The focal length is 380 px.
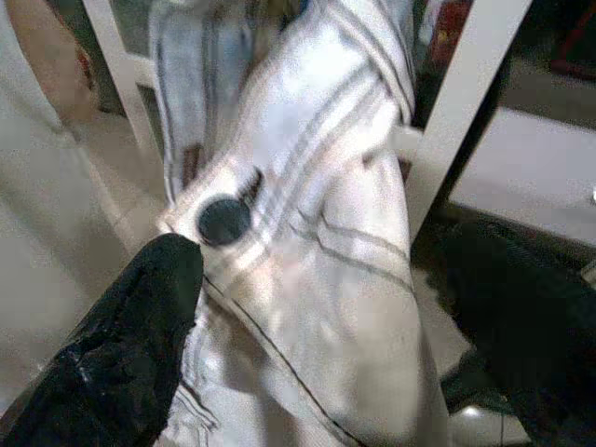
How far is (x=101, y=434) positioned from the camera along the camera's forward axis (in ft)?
0.193

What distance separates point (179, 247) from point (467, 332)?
0.237 ft

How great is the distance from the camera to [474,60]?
48.1cm

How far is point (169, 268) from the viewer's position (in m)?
0.084

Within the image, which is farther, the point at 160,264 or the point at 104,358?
the point at 160,264

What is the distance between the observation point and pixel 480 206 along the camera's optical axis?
2.205 ft

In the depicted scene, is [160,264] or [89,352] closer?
[89,352]

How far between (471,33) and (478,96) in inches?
3.32

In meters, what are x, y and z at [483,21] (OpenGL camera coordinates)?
(0.224, 0.234, -0.448)

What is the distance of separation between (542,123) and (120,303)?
2.000 ft

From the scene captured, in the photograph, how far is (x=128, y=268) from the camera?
74 mm

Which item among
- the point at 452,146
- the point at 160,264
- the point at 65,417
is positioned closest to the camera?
the point at 65,417

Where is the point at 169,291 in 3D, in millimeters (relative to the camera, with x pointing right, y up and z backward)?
(-28, -16, -81)

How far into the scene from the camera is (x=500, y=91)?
53.0 cm

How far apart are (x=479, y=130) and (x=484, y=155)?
0.040 meters

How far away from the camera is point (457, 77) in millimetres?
504

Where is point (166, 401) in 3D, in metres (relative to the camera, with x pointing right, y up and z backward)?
(-0.025, -0.036, -0.071)

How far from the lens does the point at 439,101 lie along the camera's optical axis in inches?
21.21

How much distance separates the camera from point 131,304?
6.7 centimetres

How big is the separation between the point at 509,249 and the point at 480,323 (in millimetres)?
18

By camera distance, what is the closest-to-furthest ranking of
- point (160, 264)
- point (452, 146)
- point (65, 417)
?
point (65, 417)
point (160, 264)
point (452, 146)
